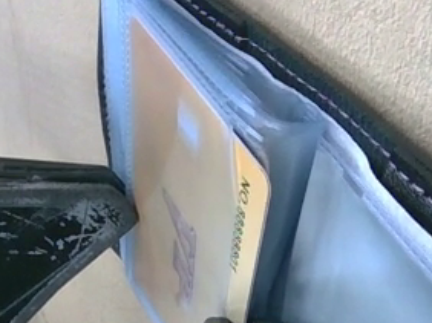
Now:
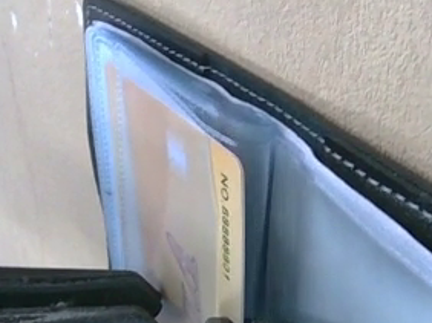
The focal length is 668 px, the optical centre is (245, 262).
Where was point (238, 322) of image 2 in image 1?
moved
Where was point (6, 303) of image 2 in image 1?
moved
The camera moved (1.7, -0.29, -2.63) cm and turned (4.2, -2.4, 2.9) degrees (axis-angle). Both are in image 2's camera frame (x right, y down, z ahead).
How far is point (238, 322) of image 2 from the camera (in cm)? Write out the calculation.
Same point in image 1: it moved, so can't triangulate
Depth by eye ≈ 14.5 cm
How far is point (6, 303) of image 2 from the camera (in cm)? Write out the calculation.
Same point in image 1: it moved, so can't triangulate
Depth by eye ≈ 16.8 cm
